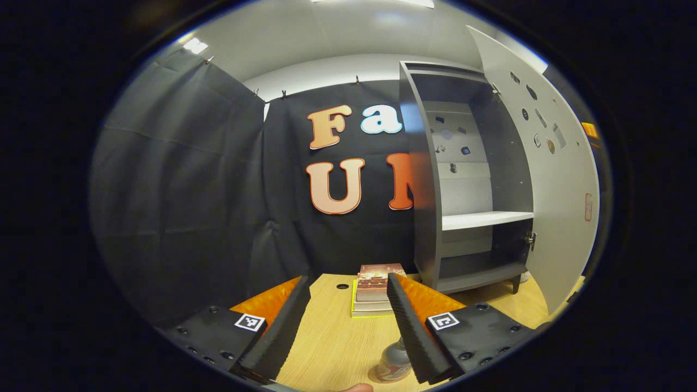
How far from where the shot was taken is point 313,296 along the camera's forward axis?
0.563 meters

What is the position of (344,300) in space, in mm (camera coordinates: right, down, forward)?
(-10, 432, 536)

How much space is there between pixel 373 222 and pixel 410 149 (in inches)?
15.72

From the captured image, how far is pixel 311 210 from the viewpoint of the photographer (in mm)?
861

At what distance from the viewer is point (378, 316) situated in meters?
0.433

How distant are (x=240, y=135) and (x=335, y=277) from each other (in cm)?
93.8

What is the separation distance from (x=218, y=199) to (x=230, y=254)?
266mm

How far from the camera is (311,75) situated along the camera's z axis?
1.337 m

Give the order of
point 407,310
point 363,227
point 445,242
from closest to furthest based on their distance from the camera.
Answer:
point 407,310 → point 445,242 → point 363,227

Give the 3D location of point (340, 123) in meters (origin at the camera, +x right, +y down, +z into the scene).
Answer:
(-0.042, -0.450, 0.862)

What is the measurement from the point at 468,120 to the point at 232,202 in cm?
116.0

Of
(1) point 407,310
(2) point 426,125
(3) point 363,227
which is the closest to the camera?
(1) point 407,310

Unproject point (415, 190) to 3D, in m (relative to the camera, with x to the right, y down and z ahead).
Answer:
(0.264, -0.030, 0.648)

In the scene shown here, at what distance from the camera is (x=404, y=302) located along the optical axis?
9.1cm

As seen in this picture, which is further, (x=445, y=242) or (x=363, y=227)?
(x=363, y=227)

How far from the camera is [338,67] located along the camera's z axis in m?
1.311

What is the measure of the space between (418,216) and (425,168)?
0.230m

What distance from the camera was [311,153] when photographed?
0.885 meters

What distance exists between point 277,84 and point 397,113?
1.458 meters

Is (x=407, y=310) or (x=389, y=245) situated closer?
(x=407, y=310)

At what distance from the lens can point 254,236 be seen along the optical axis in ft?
2.382

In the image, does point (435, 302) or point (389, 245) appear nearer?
point (435, 302)

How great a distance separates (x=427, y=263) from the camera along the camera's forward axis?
451mm
